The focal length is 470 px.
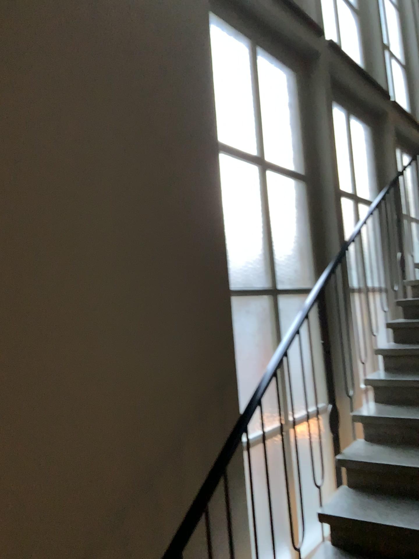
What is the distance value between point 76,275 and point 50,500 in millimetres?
715

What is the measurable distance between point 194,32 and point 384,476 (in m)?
2.41

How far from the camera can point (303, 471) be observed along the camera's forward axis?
3174 mm

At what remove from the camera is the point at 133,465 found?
1.72 m

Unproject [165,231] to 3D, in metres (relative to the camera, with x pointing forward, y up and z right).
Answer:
(2.01, 0.18, -0.18)

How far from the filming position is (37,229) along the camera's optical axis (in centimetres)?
152

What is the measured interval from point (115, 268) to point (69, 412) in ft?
1.76

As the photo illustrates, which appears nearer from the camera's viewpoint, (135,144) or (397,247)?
(135,144)

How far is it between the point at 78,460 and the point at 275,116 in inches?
111

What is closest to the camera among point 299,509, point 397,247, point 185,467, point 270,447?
point 185,467

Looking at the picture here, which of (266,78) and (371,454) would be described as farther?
(266,78)

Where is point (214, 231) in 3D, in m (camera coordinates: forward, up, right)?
(2.28, 0.20, 0.03)

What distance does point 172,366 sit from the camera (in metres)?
1.95

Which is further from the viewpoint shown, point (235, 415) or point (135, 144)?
point (235, 415)

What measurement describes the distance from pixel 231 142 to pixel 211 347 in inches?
58.7

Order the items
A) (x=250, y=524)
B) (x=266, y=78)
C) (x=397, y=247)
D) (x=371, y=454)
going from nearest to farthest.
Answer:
1. (x=250, y=524)
2. (x=371, y=454)
3. (x=266, y=78)
4. (x=397, y=247)

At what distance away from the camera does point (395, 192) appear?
427cm

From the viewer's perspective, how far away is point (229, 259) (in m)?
2.81

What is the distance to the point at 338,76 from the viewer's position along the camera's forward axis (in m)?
4.19

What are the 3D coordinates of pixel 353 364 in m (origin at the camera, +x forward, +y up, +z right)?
(3.44, -0.67, 1.06)

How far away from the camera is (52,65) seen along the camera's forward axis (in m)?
1.64

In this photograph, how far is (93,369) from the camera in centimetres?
164

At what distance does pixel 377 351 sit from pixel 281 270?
0.89 m
